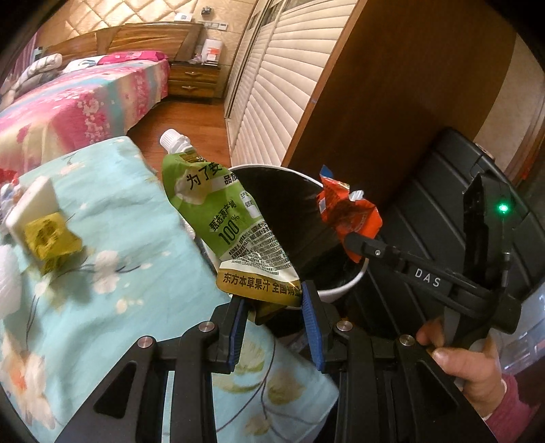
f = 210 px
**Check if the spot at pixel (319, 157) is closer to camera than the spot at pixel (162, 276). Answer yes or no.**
No

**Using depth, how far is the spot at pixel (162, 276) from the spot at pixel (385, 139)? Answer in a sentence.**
It's about 451 mm.

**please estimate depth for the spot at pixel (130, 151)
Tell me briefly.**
255 mm.

